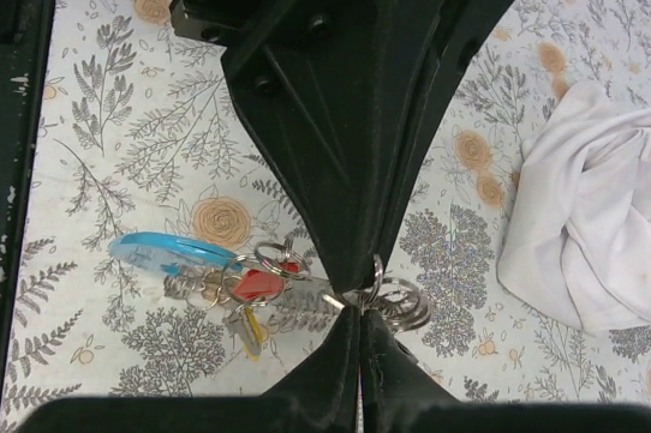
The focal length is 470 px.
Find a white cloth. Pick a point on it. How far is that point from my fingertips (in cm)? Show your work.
Where the fingertips would meet: at (361, 322), depth ≈ 14.9 cm
White cloth: at (619, 239), depth ≈ 44.1 cm
Forward = object depth - fingertip depth = 44.1 - 14.9 = 29.2 cm
Right of the fingertips ≈ 24.2 cm
Down from the fingertips ≈ -4.1 cm
Total distance = sqrt(forward^2 + right^2 + down^2) = sqrt(29.2^2 + 24.2^2 + (-4.1)^2) = 38.1 cm
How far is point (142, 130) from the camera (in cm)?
31.7
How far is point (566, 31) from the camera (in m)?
0.534
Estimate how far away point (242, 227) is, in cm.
32.5
